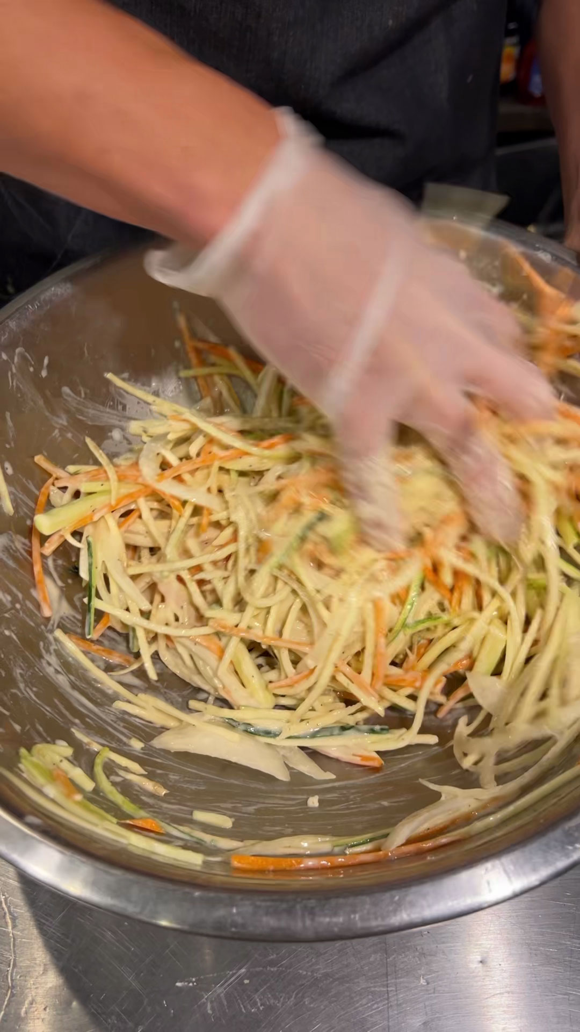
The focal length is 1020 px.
Operator: What distance is the orange carrot shred at pixel (38, 553) from the camera at?
[1] 1056 mm
[2] 505 mm
[3] 2211 mm
Robot: 2
Operator: Could you estimate how far the clear plastic glove is from the camera?
[1] 204 mm
[2] 420 mm
Robot: 2
Operator: What is the depth value of the point at (514, 272)?
[1] 981 mm
[2] 530 mm
Robot: 2
